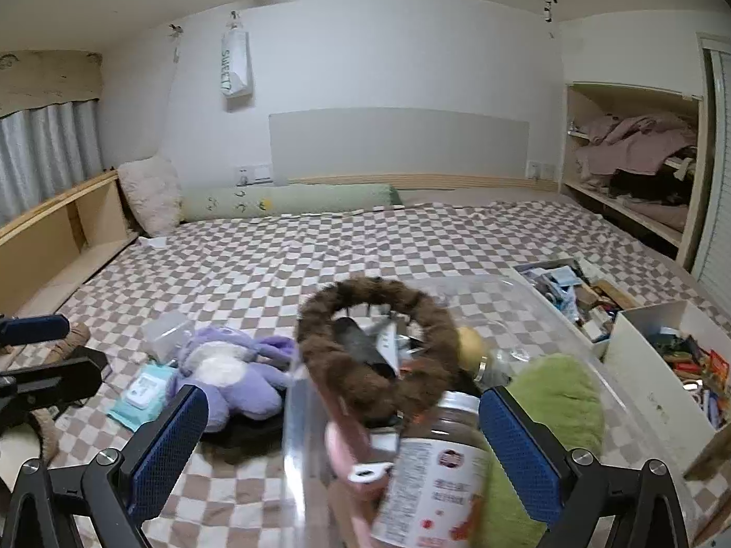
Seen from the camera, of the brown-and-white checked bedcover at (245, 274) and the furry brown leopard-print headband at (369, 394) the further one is the brown-and-white checked bedcover.
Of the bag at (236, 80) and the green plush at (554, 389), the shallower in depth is the green plush.
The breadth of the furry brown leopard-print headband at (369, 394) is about 12.3 cm.
